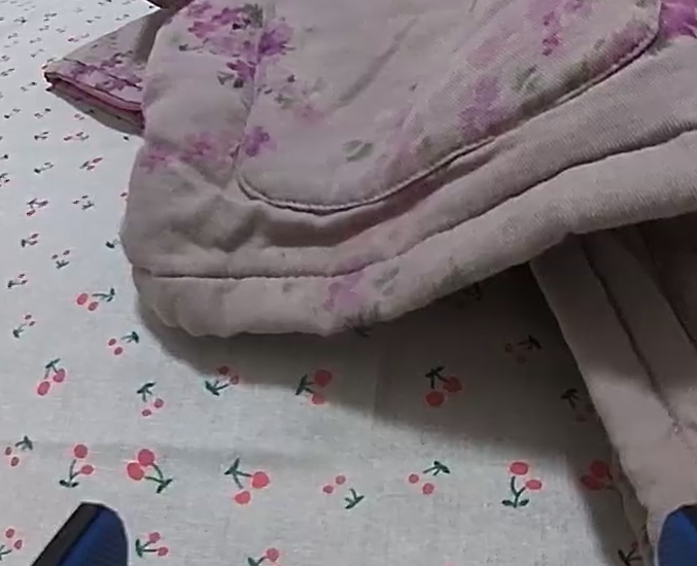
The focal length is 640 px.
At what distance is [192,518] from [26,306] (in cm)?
14.1

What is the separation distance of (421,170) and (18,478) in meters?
0.181

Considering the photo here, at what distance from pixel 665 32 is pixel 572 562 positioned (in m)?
0.157

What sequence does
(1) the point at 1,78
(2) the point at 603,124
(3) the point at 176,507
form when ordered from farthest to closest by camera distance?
(1) the point at 1,78 > (3) the point at 176,507 > (2) the point at 603,124

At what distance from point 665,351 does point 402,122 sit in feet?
0.373

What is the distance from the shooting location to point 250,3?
0.873ft

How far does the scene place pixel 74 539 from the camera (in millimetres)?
91

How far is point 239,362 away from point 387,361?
0.180ft

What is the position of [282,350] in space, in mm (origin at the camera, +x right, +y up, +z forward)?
(-25, -25, 233)

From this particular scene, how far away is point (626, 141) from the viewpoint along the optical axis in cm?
14.8

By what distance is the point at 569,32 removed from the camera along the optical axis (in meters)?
0.168

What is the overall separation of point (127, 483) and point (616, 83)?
0.197 m

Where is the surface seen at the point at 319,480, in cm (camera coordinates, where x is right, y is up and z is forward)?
(-1.0, -6.3, 19.6)

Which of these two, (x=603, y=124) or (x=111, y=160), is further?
(x=111, y=160)

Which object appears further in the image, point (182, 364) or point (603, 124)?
point (182, 364)

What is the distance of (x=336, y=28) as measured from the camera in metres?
0.244

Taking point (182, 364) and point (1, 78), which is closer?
point (182, 364)

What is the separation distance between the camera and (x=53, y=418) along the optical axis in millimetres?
222

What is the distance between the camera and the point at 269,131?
227 mm

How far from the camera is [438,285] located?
6.96 inches

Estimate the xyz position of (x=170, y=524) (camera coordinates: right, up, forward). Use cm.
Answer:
(-5.9, -7.7, 18.9)

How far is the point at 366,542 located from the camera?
180 millimetres

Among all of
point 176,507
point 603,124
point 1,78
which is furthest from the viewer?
point 1,78
